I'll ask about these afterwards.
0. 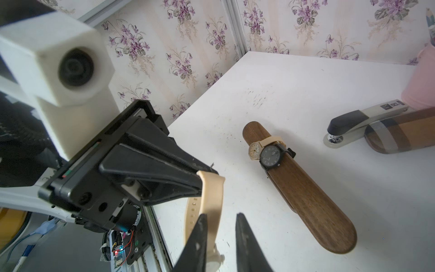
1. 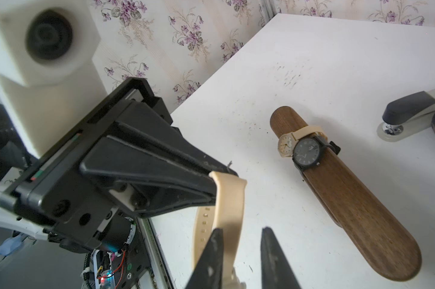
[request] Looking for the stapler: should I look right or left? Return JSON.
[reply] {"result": "right"}
